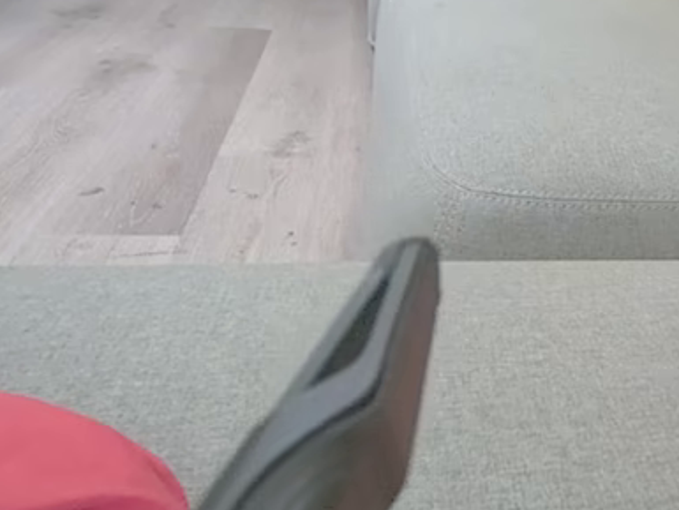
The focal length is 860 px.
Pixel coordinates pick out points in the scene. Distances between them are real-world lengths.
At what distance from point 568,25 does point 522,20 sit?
5.3 cm

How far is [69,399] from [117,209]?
105.9 cm

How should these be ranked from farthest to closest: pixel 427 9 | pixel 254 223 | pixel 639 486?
1. pixel 254 223
2. pixel 427 9
3. pixel 639 486

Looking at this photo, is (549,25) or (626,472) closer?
(626,472)

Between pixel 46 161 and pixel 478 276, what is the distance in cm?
122.5

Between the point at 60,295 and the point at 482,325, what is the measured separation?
6.72 inches

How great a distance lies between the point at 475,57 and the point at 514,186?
274 millimetres

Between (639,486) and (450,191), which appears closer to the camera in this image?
(639,486)

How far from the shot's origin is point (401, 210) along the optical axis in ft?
2.22

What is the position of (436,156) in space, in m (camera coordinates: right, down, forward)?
(0.072, -0.075, 0.667)

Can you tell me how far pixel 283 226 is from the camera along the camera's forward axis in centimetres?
130.2

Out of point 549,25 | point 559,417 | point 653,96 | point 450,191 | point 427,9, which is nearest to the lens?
point 559,417

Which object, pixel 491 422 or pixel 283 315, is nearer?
pixel 491 422

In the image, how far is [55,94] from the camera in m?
1.80

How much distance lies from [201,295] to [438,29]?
0.67m

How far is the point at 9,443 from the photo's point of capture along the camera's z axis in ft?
0.75

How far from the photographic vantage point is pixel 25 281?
16.16 inches

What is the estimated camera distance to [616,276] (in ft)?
1.31

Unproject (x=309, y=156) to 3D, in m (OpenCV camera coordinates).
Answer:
(-0.046, -0.169, 1.538)

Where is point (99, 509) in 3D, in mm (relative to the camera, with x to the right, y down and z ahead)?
(-50, 55, 215)

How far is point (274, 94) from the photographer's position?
1.84 metres

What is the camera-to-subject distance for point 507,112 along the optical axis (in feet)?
2.29

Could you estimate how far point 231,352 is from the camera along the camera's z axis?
355 mm
